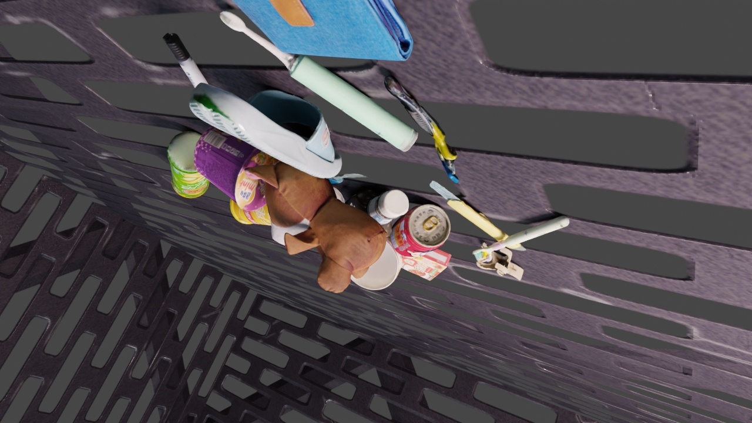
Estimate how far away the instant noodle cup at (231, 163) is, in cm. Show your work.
Edge pixels: (194, 148), (264, 187)
Physical size parallel to the image plane ≈ 11.2 cm
Apparent size = √((264 - 194)² + (187 - 148)²) = 80 px
Focal length ≈ 540 px
Depth = focal length × physical size / apparent size = 540 × 11.2 / 80 = 75.6 cm
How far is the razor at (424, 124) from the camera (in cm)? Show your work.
Edge pixels: (385, 76), (459, 181)
Physical size parallel to the image plane ≈ 12.6 cm
Apparent size = √((459 - 385)² + (181 - 76)²) = 128 px
Depth = focal length × physical size / apparent size = 540 × 12.6 / 128 = 53.2 cm
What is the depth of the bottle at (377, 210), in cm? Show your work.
Edge pixels: (348, 200), (390, 233)
Physical size parallel to the image plane ≈ 7.7 cm
Apparent size = √((390 - 348)² + (233 - 200)²) = 53 px
Depth = focal length × physical size / apparent size = 540 × 7.7 / 53 = 78.5 cm
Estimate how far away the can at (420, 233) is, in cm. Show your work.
Edge pixels: (391, 230), (450, 230)
Physical size parallel to the image plane ≈ 8.5 cm
Apparent size = 450 - 391 = 59 px
Depth = focal length × physical size / apparent size = 540 × 8.5 / 59 = 77.8 cm
